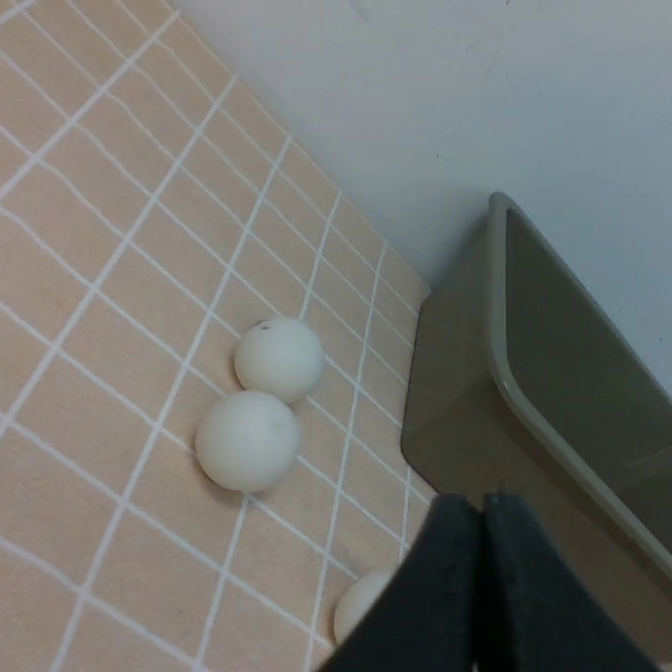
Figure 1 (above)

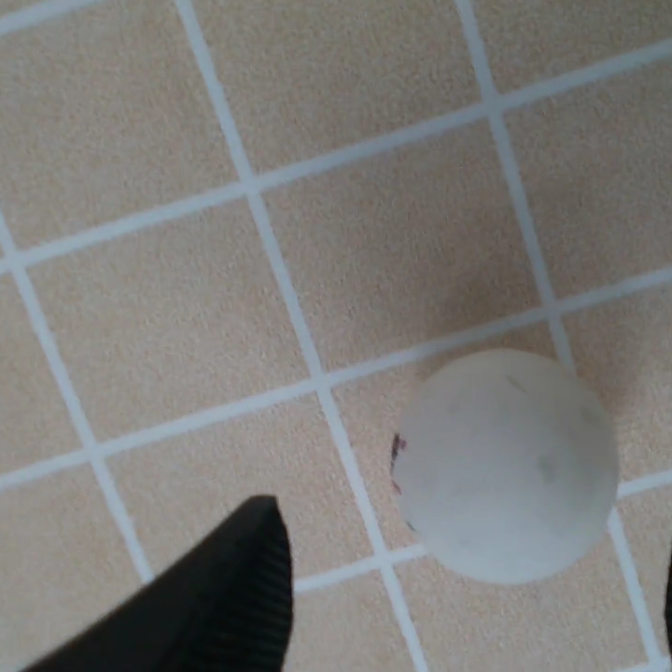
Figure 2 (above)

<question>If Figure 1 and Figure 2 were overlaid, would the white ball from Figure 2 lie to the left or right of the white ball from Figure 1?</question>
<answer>right</answer>
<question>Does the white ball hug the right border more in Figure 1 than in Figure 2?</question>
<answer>no</answer>
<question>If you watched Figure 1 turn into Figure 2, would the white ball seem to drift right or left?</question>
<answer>right</answer>
